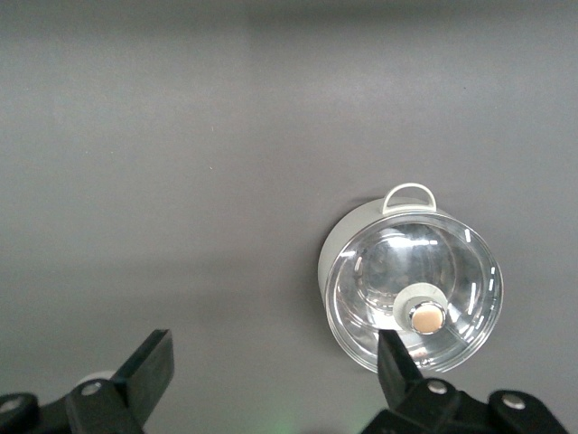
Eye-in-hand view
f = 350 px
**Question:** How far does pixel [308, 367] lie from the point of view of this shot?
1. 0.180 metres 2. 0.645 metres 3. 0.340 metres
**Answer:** 2.

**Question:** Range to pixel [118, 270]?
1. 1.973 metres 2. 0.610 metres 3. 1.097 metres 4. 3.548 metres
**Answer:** 2.

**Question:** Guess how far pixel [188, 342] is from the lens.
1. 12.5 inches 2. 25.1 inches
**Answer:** 2.

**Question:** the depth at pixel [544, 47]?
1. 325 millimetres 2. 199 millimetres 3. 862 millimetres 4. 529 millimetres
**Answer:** 4.

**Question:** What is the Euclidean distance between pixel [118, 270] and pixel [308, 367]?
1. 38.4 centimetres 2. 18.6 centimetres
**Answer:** 1.

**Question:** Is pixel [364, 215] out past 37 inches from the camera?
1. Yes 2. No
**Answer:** 2.

